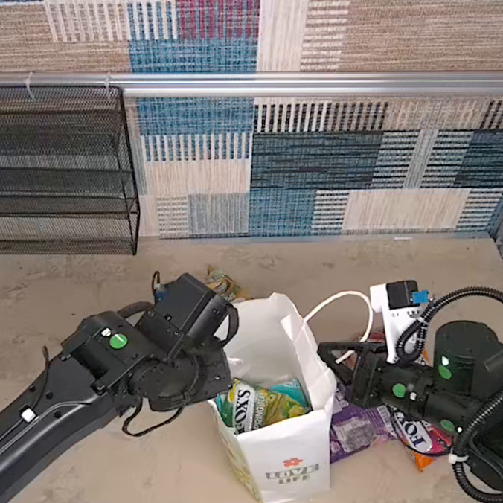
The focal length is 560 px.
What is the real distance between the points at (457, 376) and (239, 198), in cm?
74.5
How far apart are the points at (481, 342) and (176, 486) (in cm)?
53.9
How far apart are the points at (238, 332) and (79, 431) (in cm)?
19.1
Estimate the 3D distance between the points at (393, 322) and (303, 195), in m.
0.616
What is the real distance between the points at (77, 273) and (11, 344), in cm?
20.8
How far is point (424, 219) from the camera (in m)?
1.267
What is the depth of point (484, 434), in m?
0.567
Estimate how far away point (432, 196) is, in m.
1.219
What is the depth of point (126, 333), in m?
0.503
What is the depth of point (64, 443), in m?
0.475
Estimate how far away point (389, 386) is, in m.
0.632
